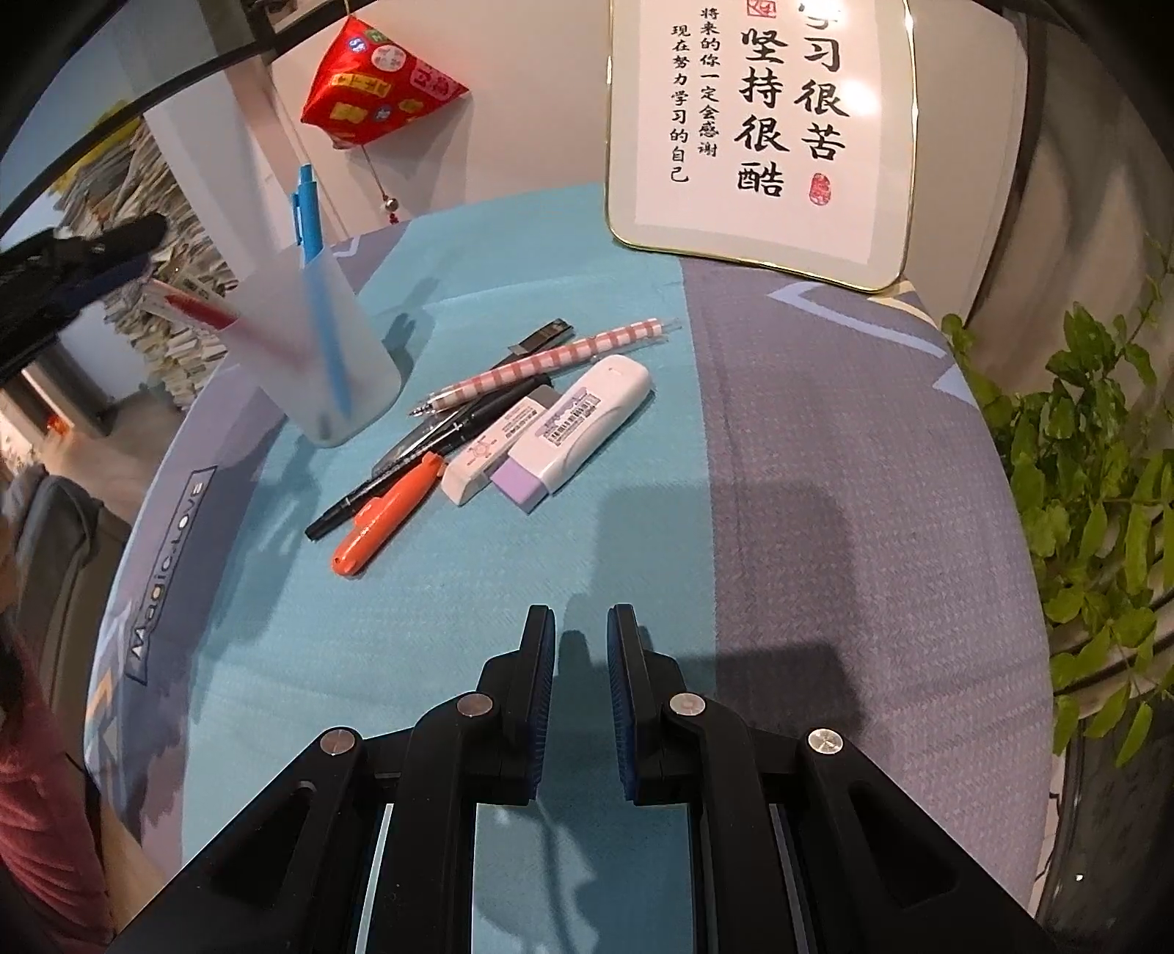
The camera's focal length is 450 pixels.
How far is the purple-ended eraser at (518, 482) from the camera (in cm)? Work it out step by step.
Physical span ~ 2.2 cm
Opposite edges: (499, 465), (539, 502)
Span in the image = sqrt((539 - 499)**2 + (502 - 465)**2) = 54 px
Depth = focal length * physical span / span in the image = 450 * 2.2 / 54 = 18.3 cm
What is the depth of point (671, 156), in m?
0.216
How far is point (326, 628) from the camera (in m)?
0.166
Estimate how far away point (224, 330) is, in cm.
14.3
